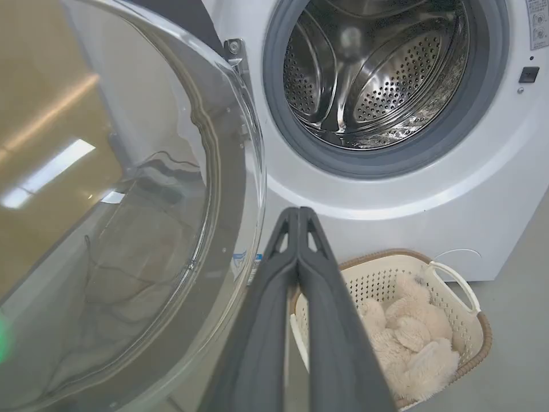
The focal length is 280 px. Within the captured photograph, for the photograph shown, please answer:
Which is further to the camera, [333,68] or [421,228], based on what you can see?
[333,68]

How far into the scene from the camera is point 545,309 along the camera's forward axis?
1.802ft

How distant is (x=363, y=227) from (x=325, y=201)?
92 millimetres

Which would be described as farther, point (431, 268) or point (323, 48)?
point (323, 48)

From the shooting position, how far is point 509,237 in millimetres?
505

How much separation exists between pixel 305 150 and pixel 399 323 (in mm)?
322

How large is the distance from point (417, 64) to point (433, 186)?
37.2 cm

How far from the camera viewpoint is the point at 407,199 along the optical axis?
1.625ft

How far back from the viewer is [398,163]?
460 mm

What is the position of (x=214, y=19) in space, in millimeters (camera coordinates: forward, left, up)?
(361, 78, 240)

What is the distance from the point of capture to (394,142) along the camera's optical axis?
48.1 cm

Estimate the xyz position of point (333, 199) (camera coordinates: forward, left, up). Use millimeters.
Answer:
(520, -110, 10)

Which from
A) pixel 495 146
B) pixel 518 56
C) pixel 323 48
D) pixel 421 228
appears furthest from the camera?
pixel 323 48

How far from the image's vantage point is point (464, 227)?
503 mm

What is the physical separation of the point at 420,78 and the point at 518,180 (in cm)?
36.9

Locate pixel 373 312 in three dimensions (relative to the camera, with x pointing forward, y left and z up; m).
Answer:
(0.503, -0.180, -0.196)

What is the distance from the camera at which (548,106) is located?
0.35 metres

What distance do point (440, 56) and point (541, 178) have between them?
36.6cm

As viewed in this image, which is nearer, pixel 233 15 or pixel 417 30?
pixel 233 15

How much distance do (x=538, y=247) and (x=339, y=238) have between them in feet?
1.96

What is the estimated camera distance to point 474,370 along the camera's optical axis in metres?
0.49

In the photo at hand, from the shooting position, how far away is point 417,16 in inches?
23.39

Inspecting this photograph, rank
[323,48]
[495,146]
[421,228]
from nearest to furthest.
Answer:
[495,146] < [421,228] < [323,48]
